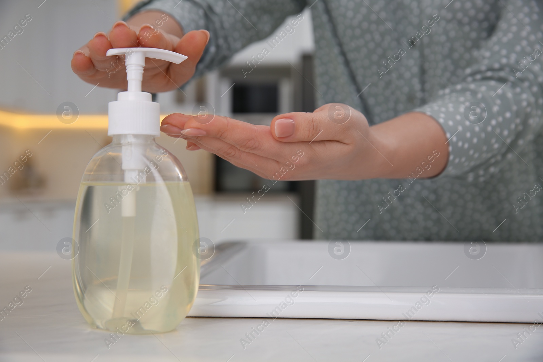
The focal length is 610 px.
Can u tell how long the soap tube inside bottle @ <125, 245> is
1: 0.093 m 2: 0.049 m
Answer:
1: 0.093 m
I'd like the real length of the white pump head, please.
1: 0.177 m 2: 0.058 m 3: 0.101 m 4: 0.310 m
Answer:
2: 0.058 m
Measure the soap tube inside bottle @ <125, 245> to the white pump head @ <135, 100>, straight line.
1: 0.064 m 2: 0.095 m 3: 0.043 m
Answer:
2: 0.095 m
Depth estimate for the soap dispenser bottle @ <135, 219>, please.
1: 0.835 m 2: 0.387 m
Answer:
2: 0.387 m
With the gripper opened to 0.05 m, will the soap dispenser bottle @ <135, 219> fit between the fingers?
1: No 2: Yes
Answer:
1: No
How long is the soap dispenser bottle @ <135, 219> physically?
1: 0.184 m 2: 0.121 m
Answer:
1: 0.184 m
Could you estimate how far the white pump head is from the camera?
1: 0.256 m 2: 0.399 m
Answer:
2: 0.399 m
